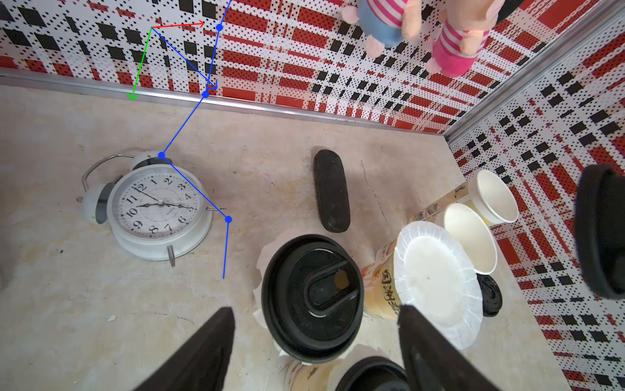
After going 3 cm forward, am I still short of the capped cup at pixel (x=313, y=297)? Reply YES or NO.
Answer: YES
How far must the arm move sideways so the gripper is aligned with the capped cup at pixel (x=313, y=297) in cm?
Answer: The horizontal offset in the image from the tool tip to the capped cup at pixel (x=313, y=297) is 0.2 cm to the left.
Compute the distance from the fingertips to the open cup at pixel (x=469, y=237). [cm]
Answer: The distance from the fingertips to the open cup at pixel (x=469, y=237) is 32.3 cm.
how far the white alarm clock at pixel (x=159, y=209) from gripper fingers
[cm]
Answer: The distance separating the white alarm clock at pixel (x=159, y=209) from the fingertips is 27.1 cm.
